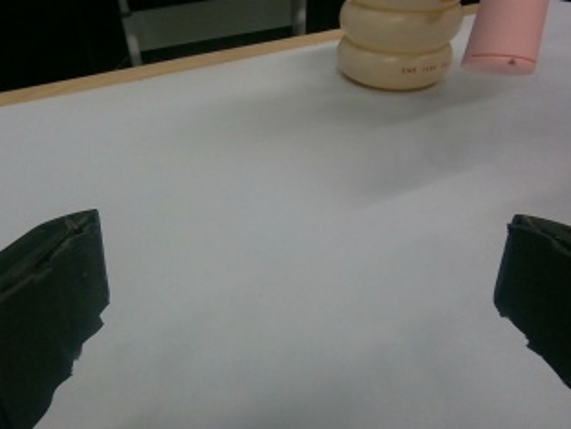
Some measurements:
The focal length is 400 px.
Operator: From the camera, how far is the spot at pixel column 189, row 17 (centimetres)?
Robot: 160.3
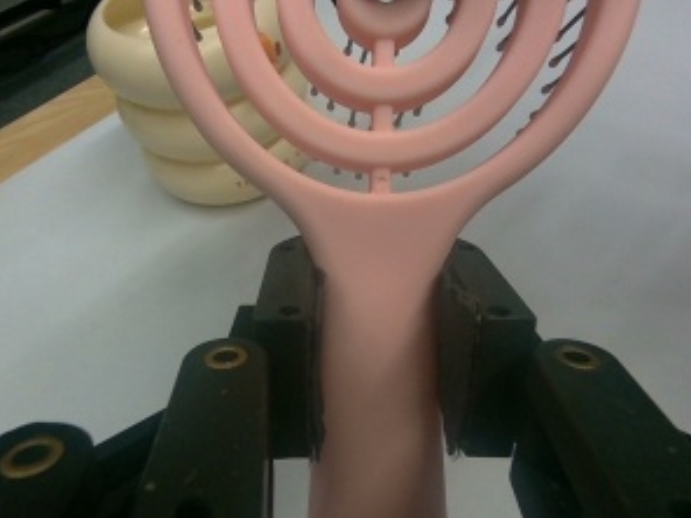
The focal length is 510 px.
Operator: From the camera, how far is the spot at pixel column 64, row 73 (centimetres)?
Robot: 150.5
